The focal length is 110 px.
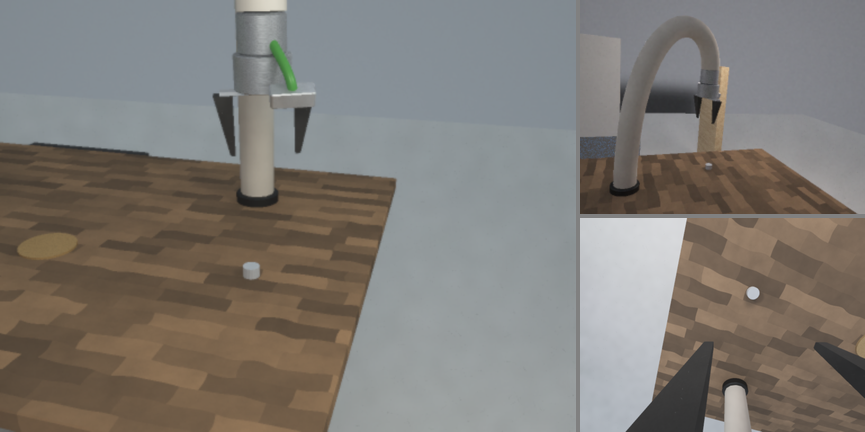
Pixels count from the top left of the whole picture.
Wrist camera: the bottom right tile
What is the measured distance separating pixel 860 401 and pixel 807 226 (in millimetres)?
610

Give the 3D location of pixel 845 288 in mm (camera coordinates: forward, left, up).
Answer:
(261, -283, 83)

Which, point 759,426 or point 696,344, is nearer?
point 696,344

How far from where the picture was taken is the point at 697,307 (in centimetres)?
29.2

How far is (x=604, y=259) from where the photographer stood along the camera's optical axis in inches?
38.12

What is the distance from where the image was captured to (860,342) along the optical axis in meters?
0.312

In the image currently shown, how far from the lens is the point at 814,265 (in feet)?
0.803

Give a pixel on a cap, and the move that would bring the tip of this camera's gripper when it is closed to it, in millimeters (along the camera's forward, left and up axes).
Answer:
(753, 292), offset (155, -32, 89)

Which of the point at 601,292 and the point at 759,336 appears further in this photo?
the point at 601,292

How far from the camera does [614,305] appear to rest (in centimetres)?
113.2

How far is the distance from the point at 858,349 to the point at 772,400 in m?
0.311

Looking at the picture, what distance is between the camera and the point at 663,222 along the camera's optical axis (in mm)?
852

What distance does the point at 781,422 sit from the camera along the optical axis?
48.7cm

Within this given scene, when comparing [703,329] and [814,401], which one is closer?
[703,329]

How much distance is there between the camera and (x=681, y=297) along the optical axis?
28.4 cm

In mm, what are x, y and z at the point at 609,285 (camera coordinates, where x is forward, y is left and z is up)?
(1055, 1052, 366)

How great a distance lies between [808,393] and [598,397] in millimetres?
2749

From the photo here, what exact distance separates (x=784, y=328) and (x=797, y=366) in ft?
0.487
